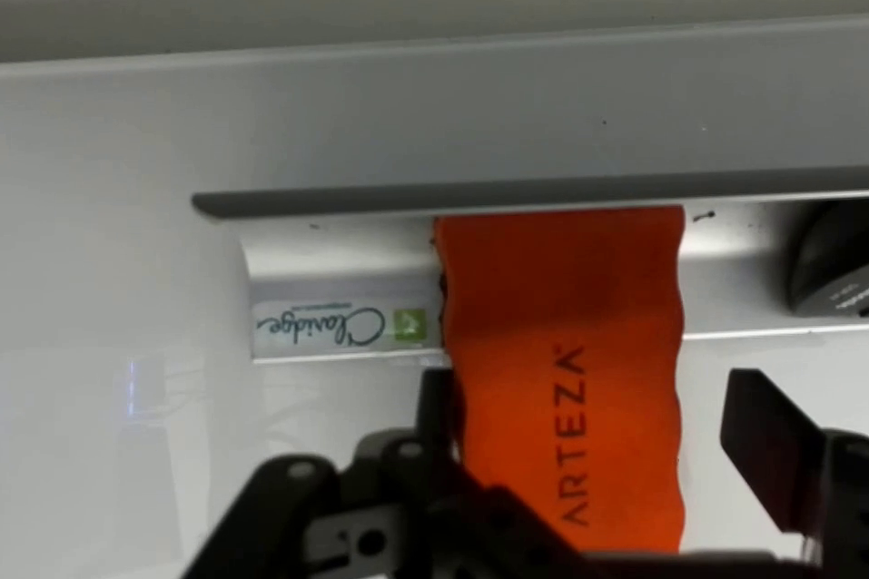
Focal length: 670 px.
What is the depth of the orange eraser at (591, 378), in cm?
15.9
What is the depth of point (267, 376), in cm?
20.6
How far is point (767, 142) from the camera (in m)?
0.21
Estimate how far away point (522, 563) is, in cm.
8.6
